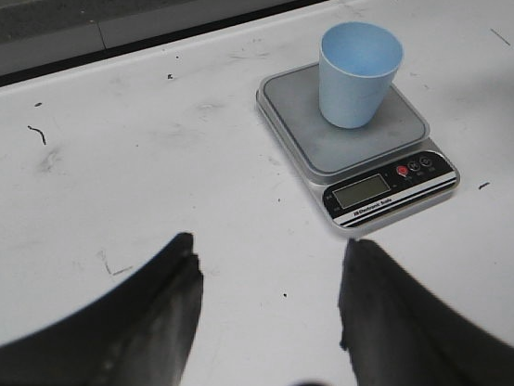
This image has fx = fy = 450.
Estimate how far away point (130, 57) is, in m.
0.566
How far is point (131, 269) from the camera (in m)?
0.402
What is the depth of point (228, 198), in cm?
44.9
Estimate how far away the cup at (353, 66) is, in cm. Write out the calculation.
Real span: about 10.0 cm
Edge pixels: (328, 121), (373, 24)
Span in pixels = sqrt((373 - 328)^2 + (121 - 24)^2) = 107 px
Distance from the camera = focal length * real span / span in pixels = 450 * 10.0 / 107 = 42.1 cm
